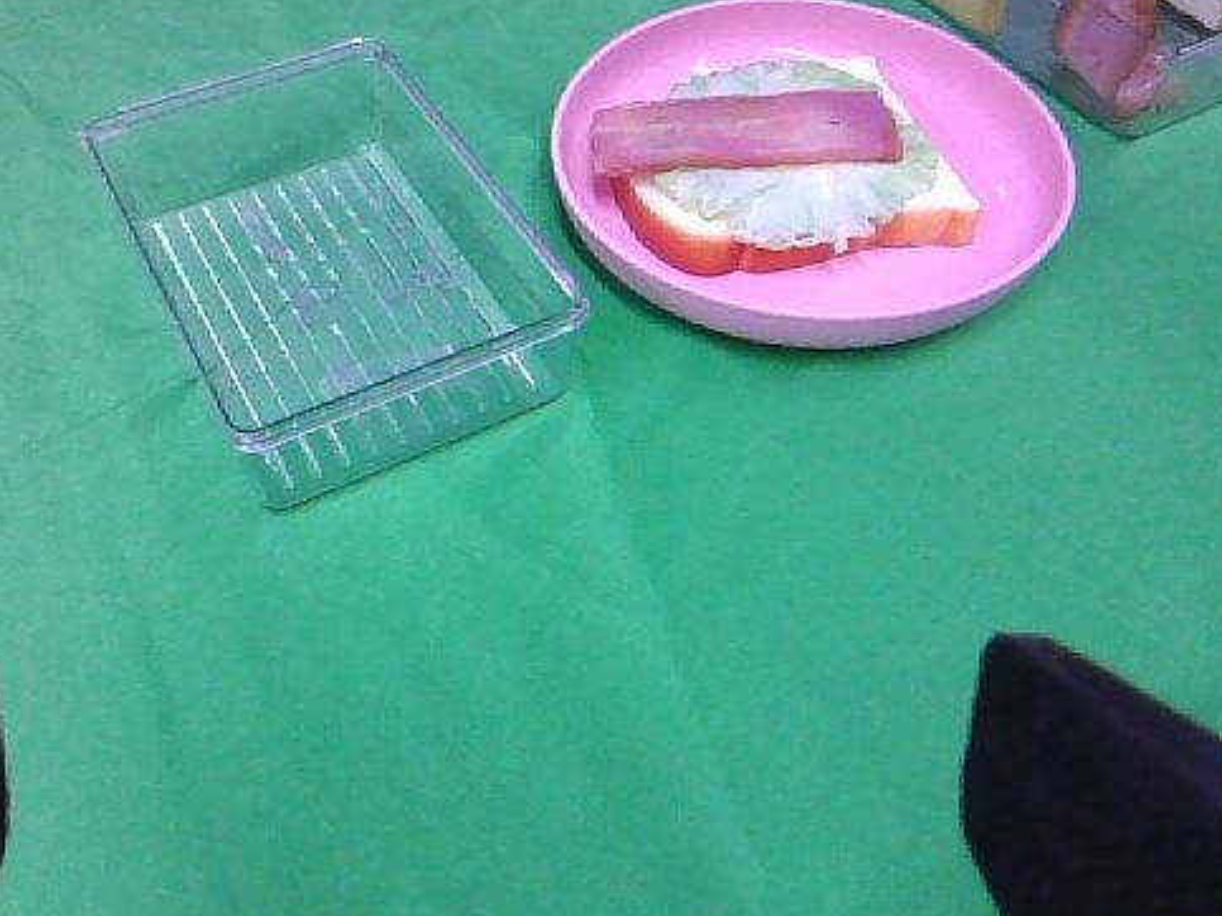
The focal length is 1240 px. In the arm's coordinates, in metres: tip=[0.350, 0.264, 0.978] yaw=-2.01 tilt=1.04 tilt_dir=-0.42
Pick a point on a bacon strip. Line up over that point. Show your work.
Bacon strip: at (798, 127)
Spot straight below the gripper: below the picture
Error right in the picture: about 0.129 m
Error up in the picture: about 0.362 m
Picture right, in the arm's axes = (cos(yaw), sin(yaw)) = (cos(-2.01), sin(-2.01)) = (-0.425, -0.905)
Picture up, in the arm's axes = (-sin(yaw), cos(yaw)) = (0.905, -0.425)
Move = error right * picture right + error up * picture up = 0.129 * (-0.425, -0.905) + 0.362 * (0.905, -0.425) = (0.273, -0.271) m
Goal = tip + move = (0.350, 0.264) + (0.273, -0.271) = (0.623, -0.007) m
Length of the move = sqrt(0.273^2 + (-0.271)^2) = 0.385 m
Lined up to begin with (within 0.02 m)? 0.385 >= 0.02, so no
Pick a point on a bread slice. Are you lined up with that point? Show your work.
Bread slice: at (697, 244)
Spot straight below the gripper: below the picture
Error right in the picture: about 0.084 m
Error up in the picture: about 0.310 m
Picture right, in the arm's axes = (cos(yaw), sin(yaw)) = (cos(-2.01), sin(-2.01)) = (-0.425, -0.905)
Picture up, in the arm's axes = (-sin(yaw), cos(yaw)) = (0.905, -0.425)
Move = error right * picture right + error up * picture up = 0.084 * (-0.425, -0.905) + 0.310 * (0.905, -0.425) = (0.245, -0.208) m
Goal = tip + move = (0.350, 0.264) + (0.245, -0.208) = (0.595, 0.056) m
Length of the move = sqrt(0.245^2 + (-0.208)^2) = 0.321 m
Lined up (within 0.02 m)? 0.321 >= 0.02, so no
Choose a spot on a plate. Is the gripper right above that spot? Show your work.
Plate: at (886, 294)
Spot straight below the gripper: below the picture
Error right in the picture: about 0.159 m
Error up in the picture: about 0.292 m
Picture right, in the arm's axes = (cos(yaw), sin(yaw)) = (cos(-2.01), sin(-2.01)) = (-0.425, -0.905)
Picture up, in the arm's axes = (-sin(yaw), cos(yaw)) = (0.905, -0.425)
Move = error right * picture right + error up * picture up = 0.159 * (-0.425, -0.905) + 0.292 * (0.905, -0.425) = (0.197, -0.268) m
Goal = tip + move = (0.350, 0.264) + (0.197, -0.268) = (0.547, -0.004) m
Length of the move = sqrt(0.197^2 + (-0.268)^2) = 0.333 m
Lined up (within 0.02 m)? 0.333 >= 0.02, so no
